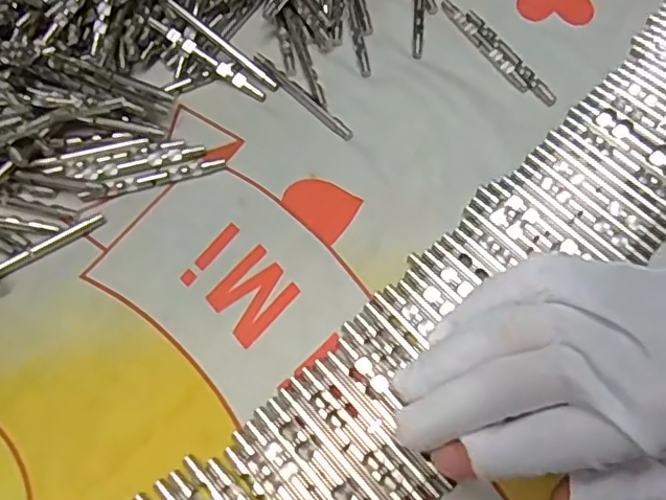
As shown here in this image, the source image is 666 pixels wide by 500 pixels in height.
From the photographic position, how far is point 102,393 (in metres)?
0.248

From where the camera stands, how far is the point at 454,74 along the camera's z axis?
31.2 cm

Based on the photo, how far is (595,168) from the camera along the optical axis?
0.934ft

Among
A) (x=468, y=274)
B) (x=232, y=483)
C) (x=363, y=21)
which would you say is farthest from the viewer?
(x=363, y=21)

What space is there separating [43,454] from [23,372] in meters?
0.034

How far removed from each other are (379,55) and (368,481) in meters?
0.205

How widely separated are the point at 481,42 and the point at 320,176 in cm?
11.3

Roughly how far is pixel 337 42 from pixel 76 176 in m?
0.146

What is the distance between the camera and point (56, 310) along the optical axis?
263 millimetres

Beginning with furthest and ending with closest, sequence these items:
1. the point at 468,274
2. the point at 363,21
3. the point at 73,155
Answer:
the point at 363,21, the point at 73,155, the point at 468,274

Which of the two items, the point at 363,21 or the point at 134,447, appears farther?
the point at 363,21

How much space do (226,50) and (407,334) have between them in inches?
6.63

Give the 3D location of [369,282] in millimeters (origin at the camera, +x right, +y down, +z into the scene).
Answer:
(16, 14, 266)

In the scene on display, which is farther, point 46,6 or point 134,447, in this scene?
point 46,6

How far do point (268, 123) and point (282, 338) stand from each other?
0.110 metres

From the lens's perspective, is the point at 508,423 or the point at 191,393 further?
the point at 191,393

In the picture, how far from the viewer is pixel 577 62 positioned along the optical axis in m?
0.318

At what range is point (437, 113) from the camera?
0.303 m

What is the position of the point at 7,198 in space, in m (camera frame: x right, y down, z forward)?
(-0.149, -0.024, 0.285)

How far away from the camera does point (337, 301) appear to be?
0.864ft

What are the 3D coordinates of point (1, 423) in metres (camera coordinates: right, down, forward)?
(-0.128, 0.067, 0.241)

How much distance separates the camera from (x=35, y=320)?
0.855 ft

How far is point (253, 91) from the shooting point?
1.014 ft
